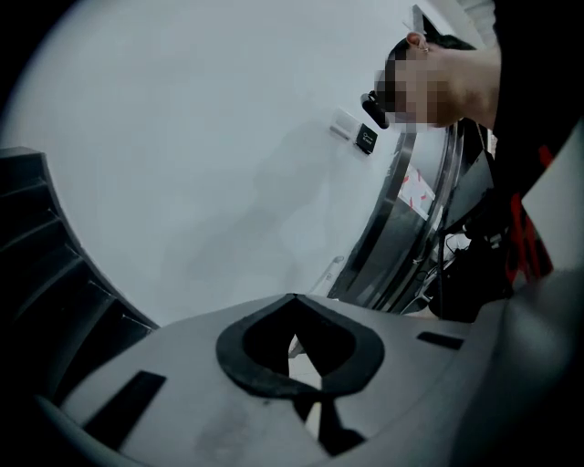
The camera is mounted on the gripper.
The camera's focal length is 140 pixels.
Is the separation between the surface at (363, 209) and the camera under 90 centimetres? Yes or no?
yes
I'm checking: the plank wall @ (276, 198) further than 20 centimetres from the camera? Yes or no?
No plank wall in view, so I can't say.
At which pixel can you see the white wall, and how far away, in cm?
(182, 138), 29.2 centimetres
